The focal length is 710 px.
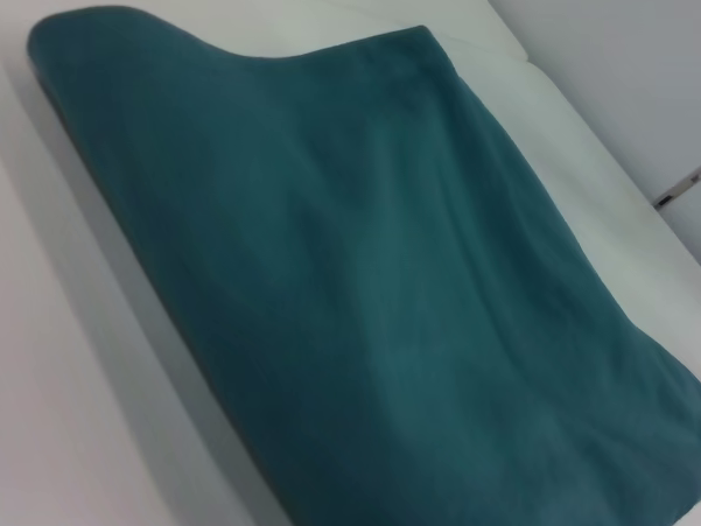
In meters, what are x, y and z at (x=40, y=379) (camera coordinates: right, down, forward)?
(-0.078, 0.029, 0.180)

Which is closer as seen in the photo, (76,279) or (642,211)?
(76,279)

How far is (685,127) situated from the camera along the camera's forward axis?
682 mm

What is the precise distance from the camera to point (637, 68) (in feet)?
2.300

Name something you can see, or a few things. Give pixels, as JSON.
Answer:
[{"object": "blue shirt", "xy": [369, 307]}]

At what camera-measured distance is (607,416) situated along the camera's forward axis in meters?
0.328

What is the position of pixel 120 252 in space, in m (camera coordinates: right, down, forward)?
(-0.072, -0.003, 0.223)

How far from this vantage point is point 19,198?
212 millimetres

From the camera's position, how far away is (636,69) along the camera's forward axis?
2.303 ft

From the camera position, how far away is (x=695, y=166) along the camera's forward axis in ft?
2.236

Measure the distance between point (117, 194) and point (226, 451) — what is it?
89 mm

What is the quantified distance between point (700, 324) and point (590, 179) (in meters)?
0.148

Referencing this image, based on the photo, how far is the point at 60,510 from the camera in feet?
0.537

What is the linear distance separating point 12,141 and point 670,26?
63.9 centimetres

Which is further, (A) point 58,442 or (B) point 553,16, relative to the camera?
(B) point 553,16

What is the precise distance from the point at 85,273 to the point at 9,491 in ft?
0.230

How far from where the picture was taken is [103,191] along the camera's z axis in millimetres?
232

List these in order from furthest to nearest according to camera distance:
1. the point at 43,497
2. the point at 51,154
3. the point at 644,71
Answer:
1. the point at 644,71
2. the point at 51,154
3. the point at 43,497
